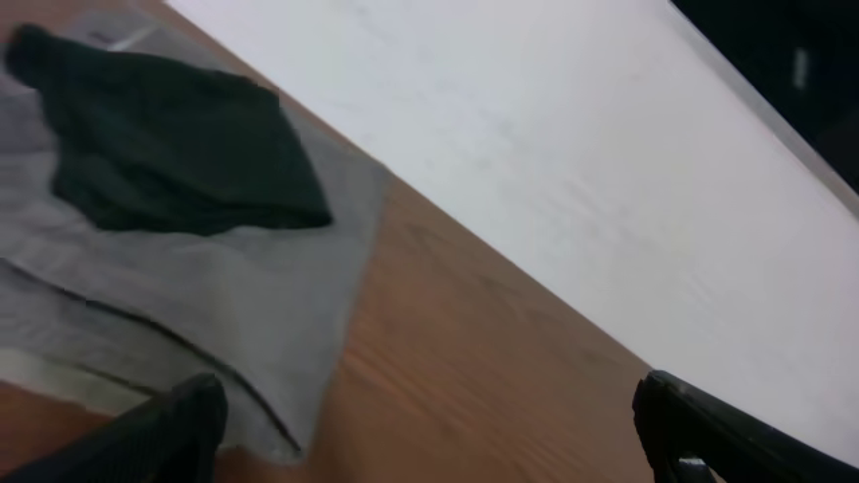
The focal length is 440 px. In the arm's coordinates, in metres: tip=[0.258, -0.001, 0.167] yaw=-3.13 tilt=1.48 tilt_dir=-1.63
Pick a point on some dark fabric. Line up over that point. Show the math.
Dark fabric: pixel (183, 158)
Where the gripper would land: below the image
Gap right in the image ≈ -0.105 m
Gap up in the image ≈ 0.184 m
Image right, in the arm's axes = (cos(yaw), sin(yaw)) = (cos(-3.13), sin(-3.13)) = (-1.000, -0.012)
Image up, in the arm's axes = (-sin(yaw), cos(yaw)) = (0.012, -1.000)
Move = gap right * image right + gap up * image up = -0.105 * (-1.000, -0.012) + 0.184 * (0.012, -1.000) = (0.107, -0.183) m
Goal = tip + move = (0.258, -0.001) + (0.107, -0.183) = (0.365, -0.184) m
Length of the move = sqrt(0.107^2 + (-0.183)^2) = 0.212 m
Lined up to begin with (within 0.02 m)? 0.212 >= 0.02, so no
